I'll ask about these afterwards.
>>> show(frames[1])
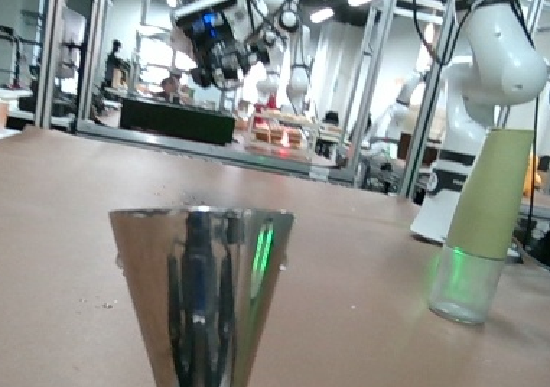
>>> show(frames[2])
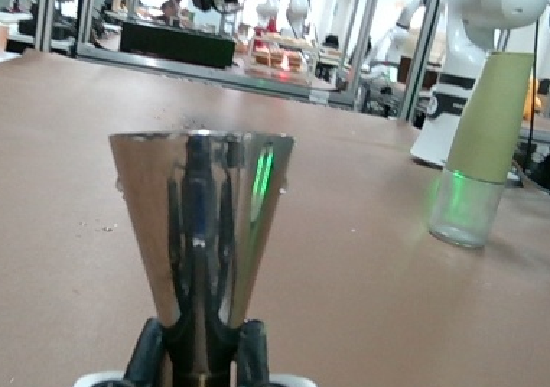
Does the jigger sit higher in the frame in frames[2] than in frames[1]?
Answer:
Yes.
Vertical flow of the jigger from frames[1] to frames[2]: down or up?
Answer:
Up.
